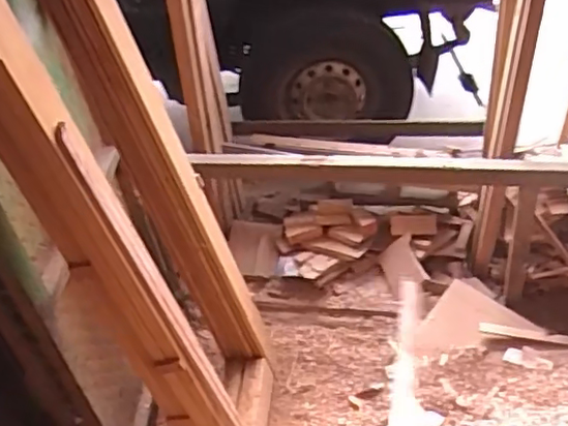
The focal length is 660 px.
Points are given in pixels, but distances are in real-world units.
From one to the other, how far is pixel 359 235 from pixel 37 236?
1.007 m

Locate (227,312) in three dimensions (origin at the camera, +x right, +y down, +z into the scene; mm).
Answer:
(-148, 267, 1743)

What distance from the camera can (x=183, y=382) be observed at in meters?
1.323

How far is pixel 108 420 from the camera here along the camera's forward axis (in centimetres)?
149.0

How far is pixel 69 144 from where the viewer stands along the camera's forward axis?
3.340 feet

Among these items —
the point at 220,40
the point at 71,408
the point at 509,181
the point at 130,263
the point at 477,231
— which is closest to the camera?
the point at 130,263

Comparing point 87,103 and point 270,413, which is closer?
point 87,103

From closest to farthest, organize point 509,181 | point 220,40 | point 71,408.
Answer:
point 71,408
point 509,181
point 220,40

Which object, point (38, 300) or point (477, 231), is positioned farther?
point (477, 231)

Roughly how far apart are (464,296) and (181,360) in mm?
967

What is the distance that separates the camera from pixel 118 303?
1.211m

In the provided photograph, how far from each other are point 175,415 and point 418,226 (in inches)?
38.00

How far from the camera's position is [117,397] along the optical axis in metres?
1.647

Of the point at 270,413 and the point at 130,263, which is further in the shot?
the point at 270,413

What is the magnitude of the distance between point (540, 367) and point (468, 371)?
18.9 cm

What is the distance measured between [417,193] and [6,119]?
4.297 ft

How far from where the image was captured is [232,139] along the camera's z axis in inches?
85.34

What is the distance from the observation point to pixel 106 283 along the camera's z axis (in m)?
1.186

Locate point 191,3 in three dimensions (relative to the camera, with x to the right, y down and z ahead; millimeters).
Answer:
(-239, -549, 1753)

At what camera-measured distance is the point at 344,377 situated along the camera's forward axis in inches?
71.85

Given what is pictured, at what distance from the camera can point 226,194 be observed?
7.109 ft

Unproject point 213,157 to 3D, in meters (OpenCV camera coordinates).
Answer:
(-0.191, -0.150, 1.823)

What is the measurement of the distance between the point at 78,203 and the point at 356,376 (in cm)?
104.1
